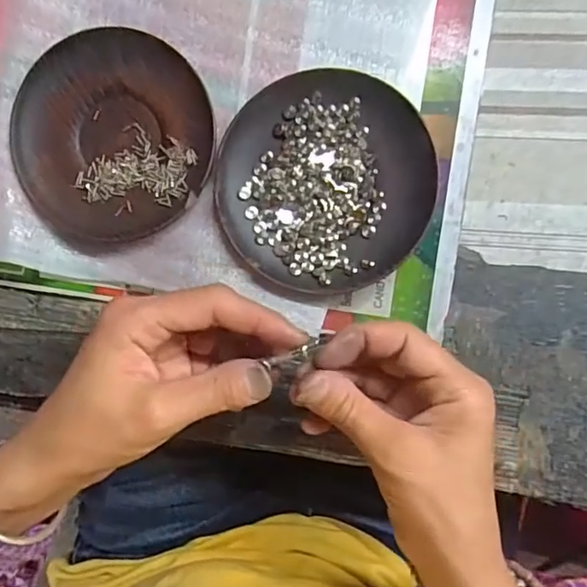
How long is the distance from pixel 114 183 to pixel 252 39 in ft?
0.378

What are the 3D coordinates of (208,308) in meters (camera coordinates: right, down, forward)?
(-0.038, 0.007, 0.250)

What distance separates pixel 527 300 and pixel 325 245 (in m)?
0.116

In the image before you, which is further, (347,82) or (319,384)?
(347,82)

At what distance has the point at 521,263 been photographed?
316 mm

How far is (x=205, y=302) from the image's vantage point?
25.0 cm

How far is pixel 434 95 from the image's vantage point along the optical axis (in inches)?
12.43

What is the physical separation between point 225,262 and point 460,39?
18.0 cm

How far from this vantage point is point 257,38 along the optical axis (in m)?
0.323

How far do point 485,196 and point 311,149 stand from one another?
101 millimetres

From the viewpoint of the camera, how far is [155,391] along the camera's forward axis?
236 mm

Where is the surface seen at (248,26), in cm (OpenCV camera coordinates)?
(-2.6, -15.4, 32.3)

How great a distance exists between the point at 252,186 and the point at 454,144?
0.115 meters

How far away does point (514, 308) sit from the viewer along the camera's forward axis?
1.039 ft

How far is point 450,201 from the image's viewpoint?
0.317 m

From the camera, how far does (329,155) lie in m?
0.309

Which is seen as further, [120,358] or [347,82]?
[347,82]

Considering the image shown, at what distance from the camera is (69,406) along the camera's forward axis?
237 mm

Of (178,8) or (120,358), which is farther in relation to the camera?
(178,8)

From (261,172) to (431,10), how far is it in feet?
0.426

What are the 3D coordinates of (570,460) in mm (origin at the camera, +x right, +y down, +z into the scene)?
(151, 91, 315)
